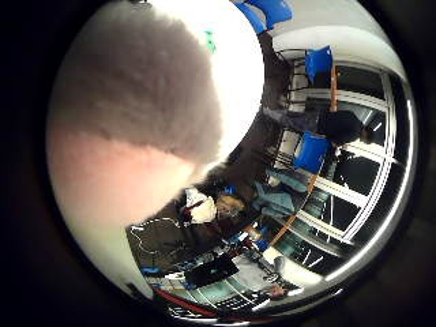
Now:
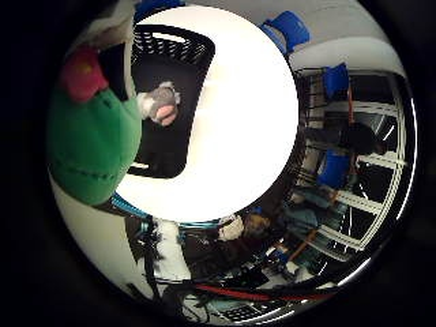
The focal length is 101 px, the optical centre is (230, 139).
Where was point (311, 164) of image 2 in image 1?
[289, 148]
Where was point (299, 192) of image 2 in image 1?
[275, 175]
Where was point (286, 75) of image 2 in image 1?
[249, 37]
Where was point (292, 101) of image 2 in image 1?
[254, 62]
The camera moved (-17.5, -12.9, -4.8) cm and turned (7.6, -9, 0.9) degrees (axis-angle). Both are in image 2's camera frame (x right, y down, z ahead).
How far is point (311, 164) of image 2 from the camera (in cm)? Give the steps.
Same point in image 1: (289, 148)
Lens distortion: too large to triangulate
Estimated depth ≈ 212.3 cm
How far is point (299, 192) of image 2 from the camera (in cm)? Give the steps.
Same point in image 1: (275, 175)
Lens distortion: too large to triangulate
Estimated depth ≈ 114.8 cm
